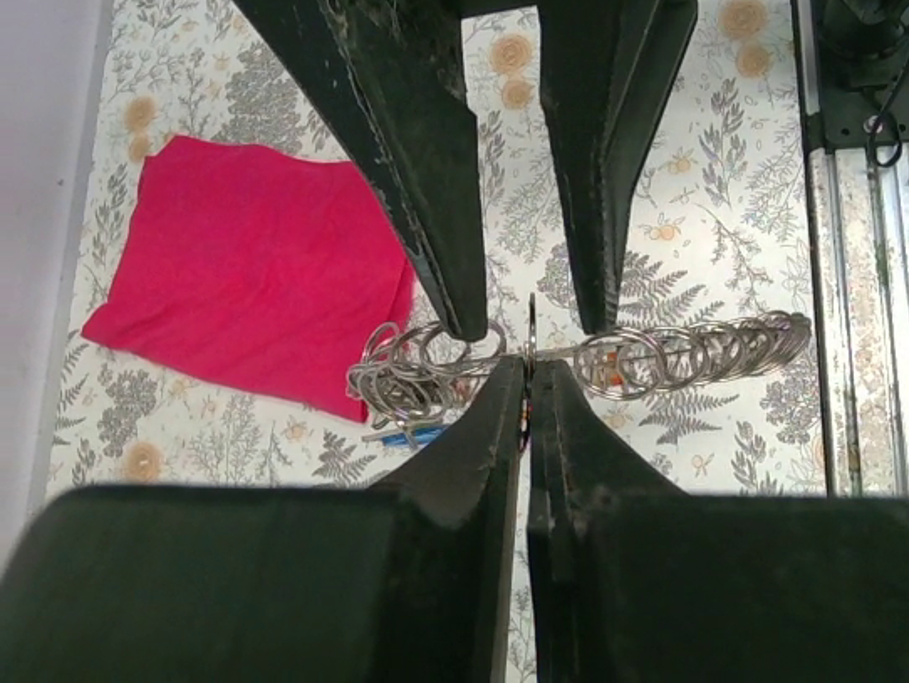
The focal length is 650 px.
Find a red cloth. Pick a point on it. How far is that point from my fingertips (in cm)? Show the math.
Where the fingertips would meet: pixel (523, 370), depth ≈ 14.9 cm
Red cloth: pixel (262, 264), depth ≈ 58.7 cm
Forward = object depth − fingertip depth = 58.7 − 14.9 = 43.8 cm
Right of the fingertips ≈ -24.8 cm
Down from the fingertips ≈ -4.1 cm
Straight-line distance = √(forward² + right² + down²) = √(43.8² + (-24.8)² + (-4.1)²) = 50.5 cm
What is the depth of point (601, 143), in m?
0.110
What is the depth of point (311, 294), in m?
0.570
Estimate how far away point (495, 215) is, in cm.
56.5
